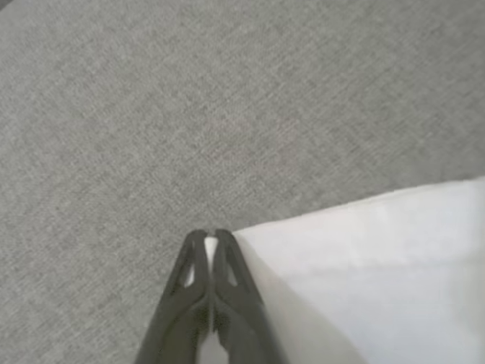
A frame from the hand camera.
[request] What's the depth to the white shoulder strap at (432, 259)? Reply in plain English.
[reply] Its depth is about 10 cm.
[request] what depth is the spot at (476, 276) at
Reply in plain English.
[reply] 10 cm or so.
[request] how far away is the white shoulder strap at (432, 259) from the spot at (43, 325)
Reply in plain English.
[reply] Around 12 cm.
[request] whats closer to the camera the spot at (437, 136) or the spot at (1, 92)
Reply in plain English.
[reply] The closer one is the spot at (437, 136).
[request] Please tell me the depth of the spot at (43, 325) as seen from the camera. Reply in plain English.
[reply] Somewhere near 10 cm.
[request] Work out how far the spot at (471, 267) is from the camera's viewpoint. Reply in plain English.
[reply] It's roughly 10 cm from the lens.
